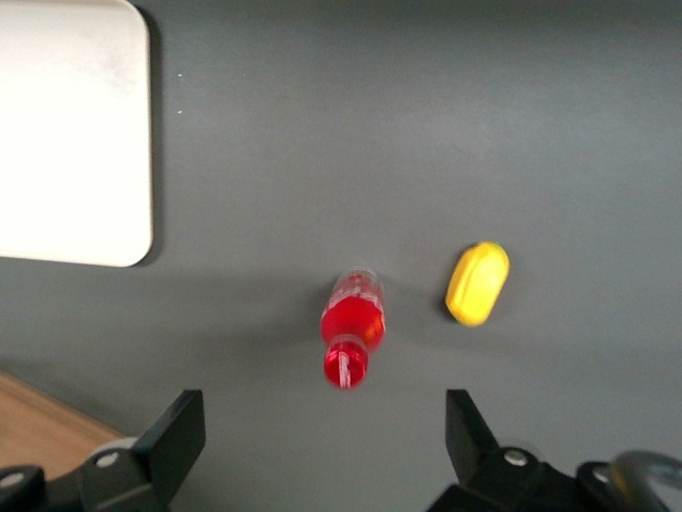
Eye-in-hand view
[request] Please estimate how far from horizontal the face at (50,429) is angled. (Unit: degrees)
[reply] 87
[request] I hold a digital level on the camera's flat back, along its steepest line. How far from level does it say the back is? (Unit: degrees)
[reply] 11
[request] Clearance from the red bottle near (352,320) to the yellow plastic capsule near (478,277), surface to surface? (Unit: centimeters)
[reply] 6
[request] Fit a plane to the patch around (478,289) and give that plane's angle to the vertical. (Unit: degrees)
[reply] 79
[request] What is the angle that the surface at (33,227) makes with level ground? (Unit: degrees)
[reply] 0
